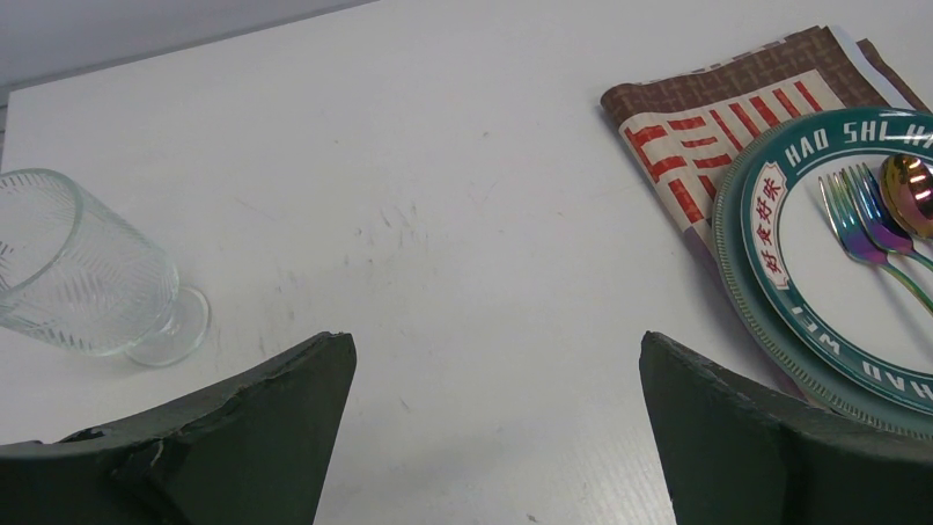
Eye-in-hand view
Query: Which way should I slide the crop box to centre the spoon at (908, 186), left or right? Format: JSON
Result: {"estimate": "right"}
Query: Which vertical edge of the frame is the closest one to the spoon at (908, 186), right or left? Format: JSON
Result: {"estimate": "right"}
